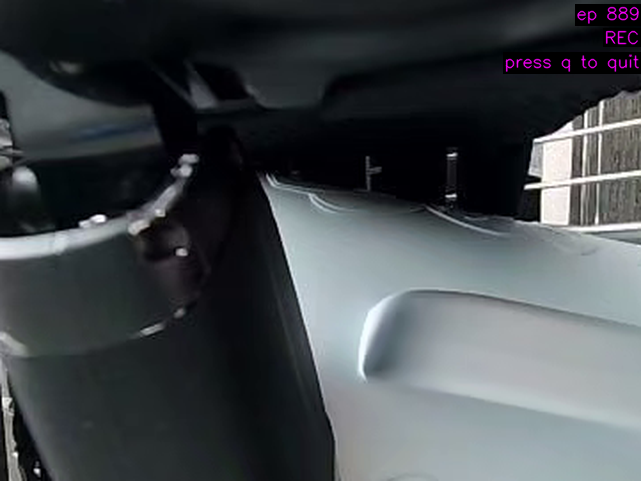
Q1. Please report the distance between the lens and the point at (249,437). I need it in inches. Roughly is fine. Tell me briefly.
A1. Close to 3 inches.

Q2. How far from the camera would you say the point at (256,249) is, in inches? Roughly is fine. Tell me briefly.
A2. I'd estimate 3 inches.

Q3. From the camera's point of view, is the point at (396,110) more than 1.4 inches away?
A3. Yes

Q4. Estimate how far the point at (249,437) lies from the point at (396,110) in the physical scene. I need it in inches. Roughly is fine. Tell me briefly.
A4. It comes to 2 inches.

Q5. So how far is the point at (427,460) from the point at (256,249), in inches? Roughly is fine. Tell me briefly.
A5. Roughly 2 inches in a straight line.

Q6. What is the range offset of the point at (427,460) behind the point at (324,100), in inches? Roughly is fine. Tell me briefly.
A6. About 1 inch further away.

